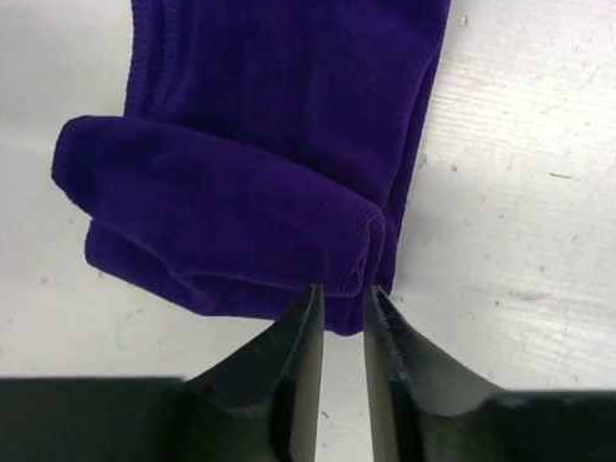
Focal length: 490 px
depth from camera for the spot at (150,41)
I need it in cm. I'd say 24.4 centimeters.
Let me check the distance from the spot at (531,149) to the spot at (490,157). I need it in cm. Around 1.9 centimeters.
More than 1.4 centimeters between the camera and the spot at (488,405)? yes
